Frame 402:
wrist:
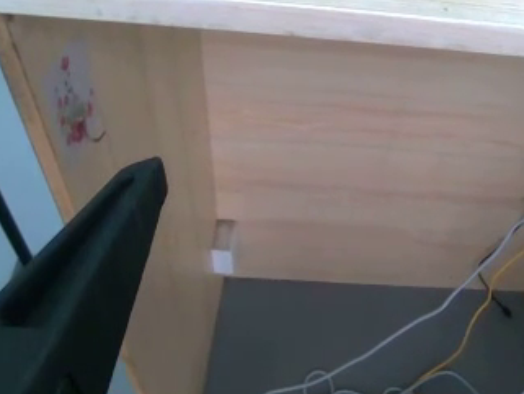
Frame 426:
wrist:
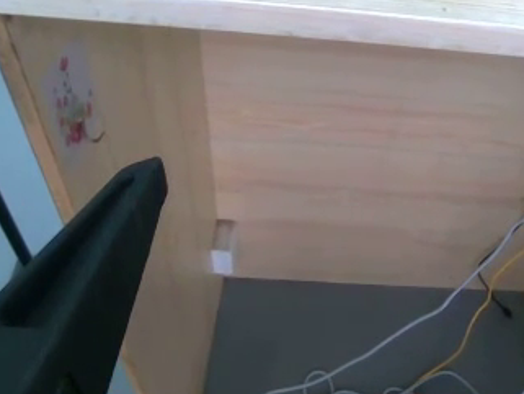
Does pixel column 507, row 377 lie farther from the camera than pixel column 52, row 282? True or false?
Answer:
true
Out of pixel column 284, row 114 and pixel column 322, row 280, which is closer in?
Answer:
pixel column 284, row 114
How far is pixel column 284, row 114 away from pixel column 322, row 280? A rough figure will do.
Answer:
48 centimeters
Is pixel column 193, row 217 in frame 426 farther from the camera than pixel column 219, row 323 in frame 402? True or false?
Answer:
false
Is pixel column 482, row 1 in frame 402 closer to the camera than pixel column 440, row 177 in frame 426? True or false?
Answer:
true
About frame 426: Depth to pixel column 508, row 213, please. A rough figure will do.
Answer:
105 centimeters
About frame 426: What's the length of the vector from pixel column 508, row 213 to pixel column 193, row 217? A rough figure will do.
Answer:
62 centimeters
